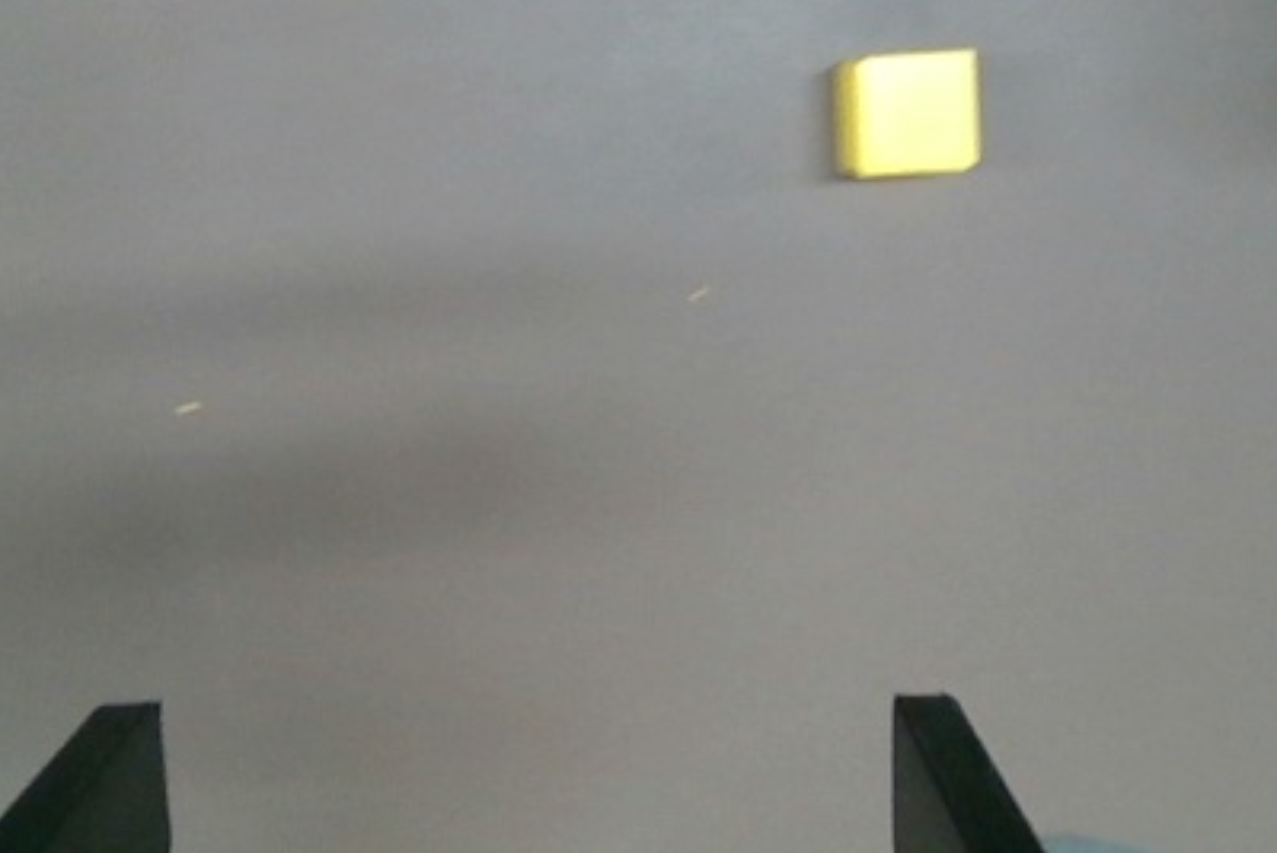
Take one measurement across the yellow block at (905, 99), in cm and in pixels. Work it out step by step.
Real size ~ 5.1 cm
Opposite edges: (903, 52), (910, 173)
Size in the image = sqrt((910 - 903)**2 + (173 - 52)**2) = 121 px
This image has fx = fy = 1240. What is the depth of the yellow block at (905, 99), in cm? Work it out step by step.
Distance from the camera = focal length * real size / size in the image = 1240 * 5.1 / 121 = 52.3 cm
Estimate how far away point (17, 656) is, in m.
0.60
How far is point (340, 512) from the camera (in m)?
0.59
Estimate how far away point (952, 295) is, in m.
0.58
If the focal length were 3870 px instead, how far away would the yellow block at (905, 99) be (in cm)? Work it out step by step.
Distance from the camera = focal length * real size / size in the image = 3870 * 5.1 / 121 = 163.1 cm
